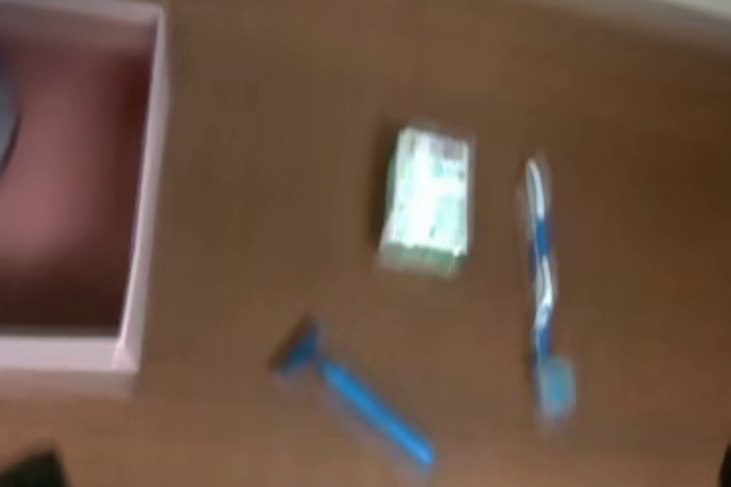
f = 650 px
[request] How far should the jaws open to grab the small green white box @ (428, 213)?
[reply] It measures about 5.8 centimeters.
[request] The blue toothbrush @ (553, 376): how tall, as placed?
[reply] Its top is 1.6 centimeters up.
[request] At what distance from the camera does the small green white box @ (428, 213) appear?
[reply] 44.3 centimeters, roughly.
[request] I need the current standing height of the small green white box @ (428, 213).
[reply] I'd say 2.9 centimeters.
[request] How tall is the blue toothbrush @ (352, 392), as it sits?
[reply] It stands 1.6 centimeters high.
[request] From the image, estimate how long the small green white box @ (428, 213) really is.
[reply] Around 9.8 centimeters long.
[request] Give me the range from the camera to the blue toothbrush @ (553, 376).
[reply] That's 44.5 centimeters.
